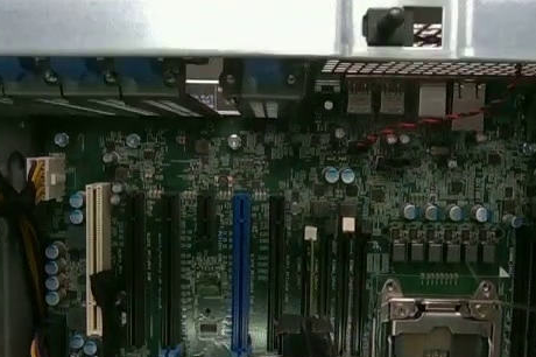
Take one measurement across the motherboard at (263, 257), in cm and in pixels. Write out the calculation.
Real size ≈ 27.4 cm
Opposite edges: (46, 267), (515, 246)
Size in pixels = √((515 − 46)² + (267 − 246)²) = 469 px
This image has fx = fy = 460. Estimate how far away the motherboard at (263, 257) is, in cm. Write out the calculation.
Depth = focal length × real size / size in pixels = 460 × 27.4 / 469 = 26.9 cm
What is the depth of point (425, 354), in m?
0.270
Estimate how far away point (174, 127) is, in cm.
26.7
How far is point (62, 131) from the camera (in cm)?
26.7
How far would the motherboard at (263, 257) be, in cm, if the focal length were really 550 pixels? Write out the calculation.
Depth = focal length × real size / size in pixels = 550 × 27.4 / 469 = 32.1 cm
